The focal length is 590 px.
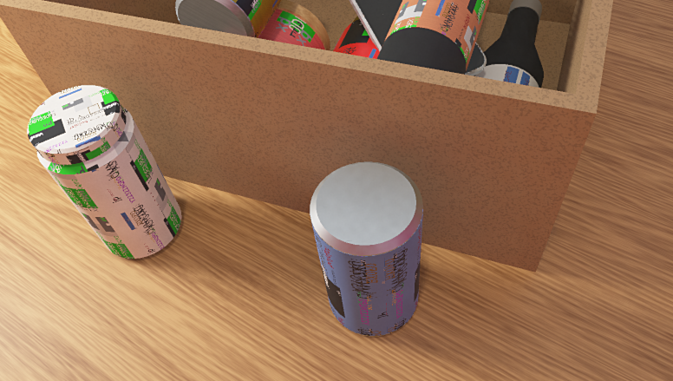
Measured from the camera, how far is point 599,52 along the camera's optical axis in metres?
0.327

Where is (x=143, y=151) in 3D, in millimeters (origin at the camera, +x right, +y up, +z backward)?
(-136, 28, -415)

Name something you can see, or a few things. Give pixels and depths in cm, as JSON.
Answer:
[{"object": "jar", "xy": [106, 169], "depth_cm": 38.6}, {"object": "can", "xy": [369, 245], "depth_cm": 32.3}]

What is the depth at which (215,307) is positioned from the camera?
17.47 inches

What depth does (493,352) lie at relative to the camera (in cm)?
40.5

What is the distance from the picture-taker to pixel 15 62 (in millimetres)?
638

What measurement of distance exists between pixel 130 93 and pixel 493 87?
0.877ft

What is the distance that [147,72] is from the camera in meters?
0.409

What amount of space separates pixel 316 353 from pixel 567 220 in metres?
0.220

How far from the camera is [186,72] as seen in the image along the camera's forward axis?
394 mm

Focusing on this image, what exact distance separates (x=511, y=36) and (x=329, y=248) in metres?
0.292

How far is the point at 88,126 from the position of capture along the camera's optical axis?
377 millimetres

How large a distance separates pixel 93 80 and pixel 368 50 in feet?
0.694

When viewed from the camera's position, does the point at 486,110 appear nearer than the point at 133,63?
Yes

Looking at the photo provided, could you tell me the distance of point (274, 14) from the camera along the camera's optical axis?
50.2cm

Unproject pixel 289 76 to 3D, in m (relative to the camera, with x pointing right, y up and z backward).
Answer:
(-0.029, 0.070, -0.361)

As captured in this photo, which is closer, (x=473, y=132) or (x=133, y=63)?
(x=473, y=132)
